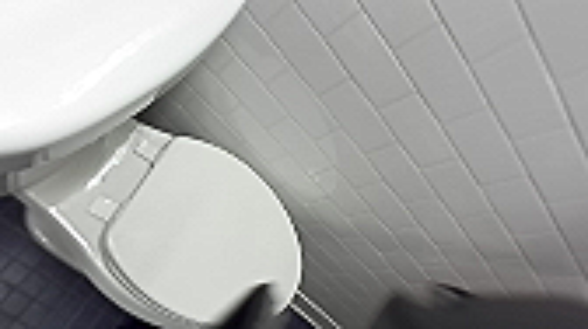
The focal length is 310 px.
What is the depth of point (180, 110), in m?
0.745
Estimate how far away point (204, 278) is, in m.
0.635
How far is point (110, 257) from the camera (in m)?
0.545
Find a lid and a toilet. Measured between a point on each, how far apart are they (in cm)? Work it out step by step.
Lid: at (201, 243), depth ~ 65.5 cm
Toilet: at (155, 211), depth ~ 61.8 cm
Difference in the image plane ~ 10.6 cm
Depth difference = 65.5 - 61.8 = 3.7 cm
Distance = sqrt(difference in the image plane**2 + depth difference**2) = sqrt(10.6**2 + 3.7**2) = 11.2 cm
